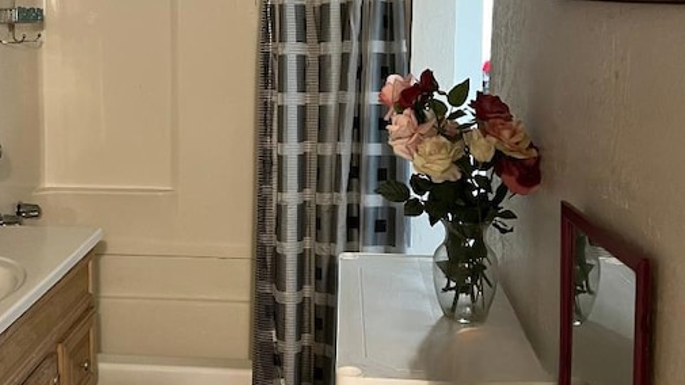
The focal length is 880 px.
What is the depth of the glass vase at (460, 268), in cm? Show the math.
Edges: (463, 232), (460, 323)
True span ≈ 18.7 cm
Apparent span = √((463 − 460)² + (323 − 232)²) = 91 px
Depth = focal length × true span / apparent span = 880 × 18.7 / 91 = 180.8 cm
